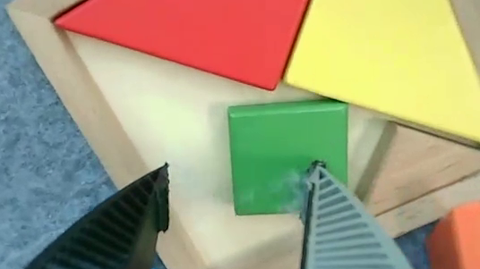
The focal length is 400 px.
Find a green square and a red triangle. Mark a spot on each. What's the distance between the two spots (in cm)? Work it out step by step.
Green square: pixel (276, 138), depth ≈ 11.9 cm
Red triangle: pixel (216, 5), depth ≈ 11.2 cm
Gap across the image ≈ 4.2 cm
Depth gap = 11.9 - 11.2 = 0.7 cm
Total distance = sqrt(gap across the image^2 + depth gap^2) = sqrt(4.2^2 + 0.7^2) = 4.3 cm
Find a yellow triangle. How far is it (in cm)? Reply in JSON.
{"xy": [381, 47], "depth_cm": 11.0}
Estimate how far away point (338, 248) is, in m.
0.09
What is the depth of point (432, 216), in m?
0.12
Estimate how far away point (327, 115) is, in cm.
11.6
